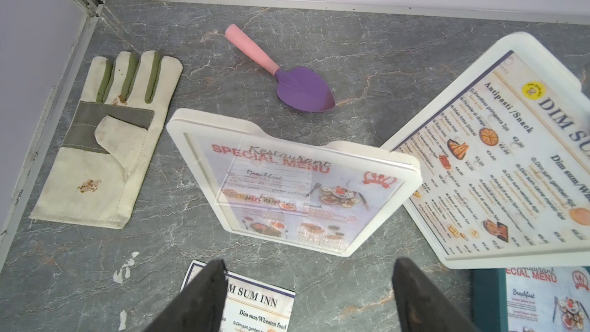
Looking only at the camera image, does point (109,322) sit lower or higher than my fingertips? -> In the camera image, point (109,322) appears lower than the fingertips.
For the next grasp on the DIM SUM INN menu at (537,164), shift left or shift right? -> Right, judging by the image.
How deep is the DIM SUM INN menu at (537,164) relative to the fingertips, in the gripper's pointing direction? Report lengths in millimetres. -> That'd be 102 mm.
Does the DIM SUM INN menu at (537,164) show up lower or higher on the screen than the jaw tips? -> In the shot, the DIM SUM INN menu at (537,164) appears higher than the jaw tips.
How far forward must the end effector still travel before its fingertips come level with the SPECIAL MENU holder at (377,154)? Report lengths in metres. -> I'd say 0.068 m.
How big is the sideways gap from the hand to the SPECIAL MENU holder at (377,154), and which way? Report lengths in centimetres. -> It comes to 4.6 cm right.
